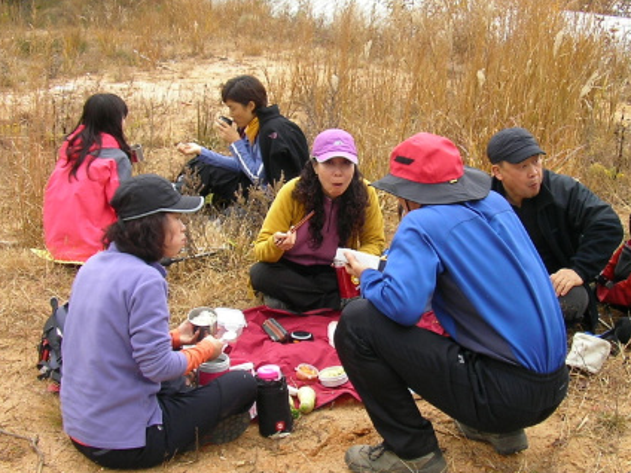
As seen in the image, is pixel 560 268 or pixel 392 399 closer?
pixel 392 399

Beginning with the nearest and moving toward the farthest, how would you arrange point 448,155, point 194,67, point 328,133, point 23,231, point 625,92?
point 448,155, point 328,133, point 23,231, point 625,92, point 194,67

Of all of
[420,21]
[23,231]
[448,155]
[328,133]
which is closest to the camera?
[448,155]

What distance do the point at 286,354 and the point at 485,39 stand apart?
2.89m

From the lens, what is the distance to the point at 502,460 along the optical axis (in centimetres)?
268

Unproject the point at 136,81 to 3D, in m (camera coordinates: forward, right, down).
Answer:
(8.44, -1.98, -1.72)

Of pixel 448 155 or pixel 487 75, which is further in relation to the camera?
pixel 487 75

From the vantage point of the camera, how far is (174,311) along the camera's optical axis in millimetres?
3853

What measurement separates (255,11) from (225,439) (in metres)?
8.86

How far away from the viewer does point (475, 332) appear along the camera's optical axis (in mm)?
2332

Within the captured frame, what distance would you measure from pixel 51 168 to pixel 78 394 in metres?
2.82

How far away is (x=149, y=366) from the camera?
2472 millimetres

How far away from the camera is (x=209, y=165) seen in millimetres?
4900

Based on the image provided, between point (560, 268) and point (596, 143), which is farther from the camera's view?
point (596, 143)

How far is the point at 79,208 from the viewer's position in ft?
13.8

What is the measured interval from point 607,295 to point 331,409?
5.17ft

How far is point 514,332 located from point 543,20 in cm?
349

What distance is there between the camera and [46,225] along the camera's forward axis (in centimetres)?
429

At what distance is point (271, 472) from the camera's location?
105 inches

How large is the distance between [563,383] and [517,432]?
35 cm

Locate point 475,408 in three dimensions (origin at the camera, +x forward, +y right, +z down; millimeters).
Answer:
(2350, 511, 550)

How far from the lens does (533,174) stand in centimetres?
324

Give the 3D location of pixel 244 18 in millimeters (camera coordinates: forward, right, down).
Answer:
(10595, -984, -3063)
